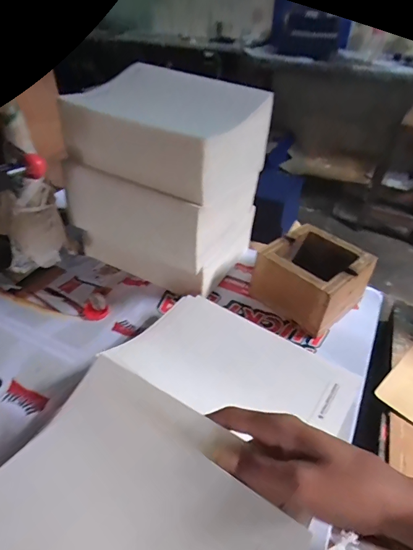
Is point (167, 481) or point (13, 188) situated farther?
point (13, 188)

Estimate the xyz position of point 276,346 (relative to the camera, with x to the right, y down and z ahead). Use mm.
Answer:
(81, 83, 449)

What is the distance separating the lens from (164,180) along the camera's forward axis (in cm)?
44.2

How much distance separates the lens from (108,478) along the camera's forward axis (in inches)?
11.79

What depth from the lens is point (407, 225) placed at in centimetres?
248.7

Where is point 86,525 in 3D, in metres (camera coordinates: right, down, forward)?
(-0.087, 0.181, 0.279)

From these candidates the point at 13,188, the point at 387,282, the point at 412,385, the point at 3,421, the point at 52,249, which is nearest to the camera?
the point at 3,421

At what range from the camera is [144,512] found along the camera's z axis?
0.941ft

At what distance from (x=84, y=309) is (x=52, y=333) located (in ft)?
0.178

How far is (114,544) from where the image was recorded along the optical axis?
272mm

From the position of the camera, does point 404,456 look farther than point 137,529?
Yes

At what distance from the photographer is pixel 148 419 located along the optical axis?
32.0 cm

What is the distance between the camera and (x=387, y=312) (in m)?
1.678

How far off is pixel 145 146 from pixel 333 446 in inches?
13.61

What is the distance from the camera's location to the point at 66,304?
530mm

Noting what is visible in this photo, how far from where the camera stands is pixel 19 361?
452 mm

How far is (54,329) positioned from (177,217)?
0.704 feet

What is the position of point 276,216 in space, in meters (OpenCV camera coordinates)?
(0.327, -0.275, 1.812)

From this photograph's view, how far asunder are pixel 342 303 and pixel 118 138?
35.9 cm

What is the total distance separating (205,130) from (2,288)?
14.77 inches

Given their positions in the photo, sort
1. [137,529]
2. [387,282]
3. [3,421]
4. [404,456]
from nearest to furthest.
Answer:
[137,529] < [3,421] < [404,456] < [387,282]

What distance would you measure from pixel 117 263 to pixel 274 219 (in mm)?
1322

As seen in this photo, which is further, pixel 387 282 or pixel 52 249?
pixel 387 282
